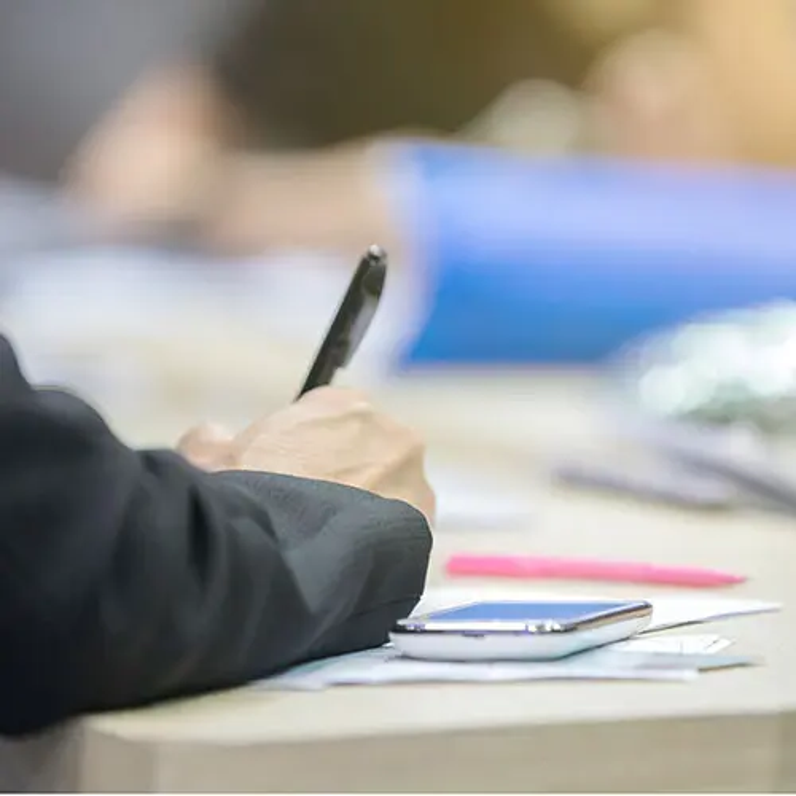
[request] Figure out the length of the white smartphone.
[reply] ~0.1 m.
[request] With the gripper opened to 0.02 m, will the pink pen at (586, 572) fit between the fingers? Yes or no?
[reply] Yes.
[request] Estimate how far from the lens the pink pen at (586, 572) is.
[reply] ~1.3 m.
